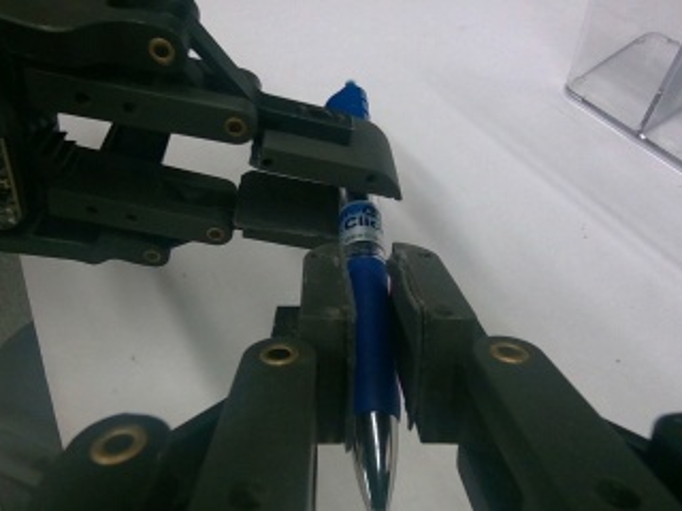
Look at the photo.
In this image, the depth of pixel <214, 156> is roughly 24.4 cm.
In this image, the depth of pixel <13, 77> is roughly 9.8 cm.
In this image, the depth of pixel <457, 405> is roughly 7.5 cm.
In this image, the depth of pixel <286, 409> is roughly 5.8 cm.
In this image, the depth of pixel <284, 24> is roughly 28.9 cm.
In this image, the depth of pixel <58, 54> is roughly 9.1 cm.
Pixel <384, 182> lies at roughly 12.7 cm from the camera.
